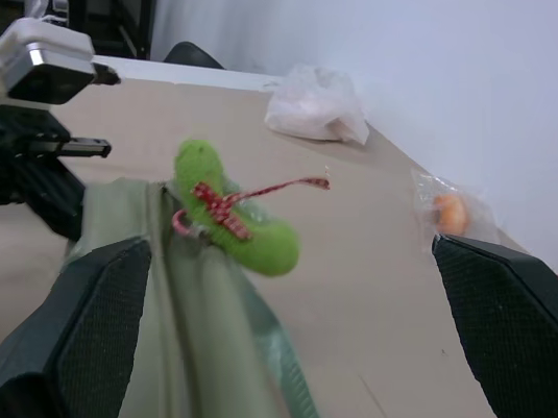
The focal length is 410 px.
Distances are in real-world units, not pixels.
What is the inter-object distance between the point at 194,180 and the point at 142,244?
0.10 meters

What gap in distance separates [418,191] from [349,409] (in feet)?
1.27

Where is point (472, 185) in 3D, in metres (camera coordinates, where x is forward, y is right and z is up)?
(0.616, 0.282, 0.035)

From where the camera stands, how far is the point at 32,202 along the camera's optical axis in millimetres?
229

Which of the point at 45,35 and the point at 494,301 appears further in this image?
the point at 45,35

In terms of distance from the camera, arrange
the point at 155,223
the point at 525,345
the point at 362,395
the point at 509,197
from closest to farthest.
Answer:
the point at 525,345
the point at 155,223
the point at 362,395
the point at 509,197

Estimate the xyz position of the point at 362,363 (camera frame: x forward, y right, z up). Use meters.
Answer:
(0.336, 0.067, -0.124)

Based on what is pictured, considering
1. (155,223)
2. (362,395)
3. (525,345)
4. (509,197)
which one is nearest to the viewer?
(525,345)

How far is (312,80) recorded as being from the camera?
785 millimetres

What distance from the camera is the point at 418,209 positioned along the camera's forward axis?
574 mm

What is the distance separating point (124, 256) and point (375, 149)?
68.0 centimetres

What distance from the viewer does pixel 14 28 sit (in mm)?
216

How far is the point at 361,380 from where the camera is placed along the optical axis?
1.055ft

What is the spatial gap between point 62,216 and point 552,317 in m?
0.23

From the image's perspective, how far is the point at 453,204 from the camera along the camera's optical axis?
1.945ft

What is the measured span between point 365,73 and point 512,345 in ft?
2.58

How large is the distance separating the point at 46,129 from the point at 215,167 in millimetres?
126

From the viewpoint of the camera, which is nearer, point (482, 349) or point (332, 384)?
point (482, 349)

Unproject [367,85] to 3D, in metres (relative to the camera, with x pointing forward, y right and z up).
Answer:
(0.793, 0.168, 0.234)

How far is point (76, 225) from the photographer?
0.22 meters

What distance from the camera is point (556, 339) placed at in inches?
2.57

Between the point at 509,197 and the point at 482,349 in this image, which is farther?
the point at 509,197

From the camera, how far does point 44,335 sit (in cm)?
5.9
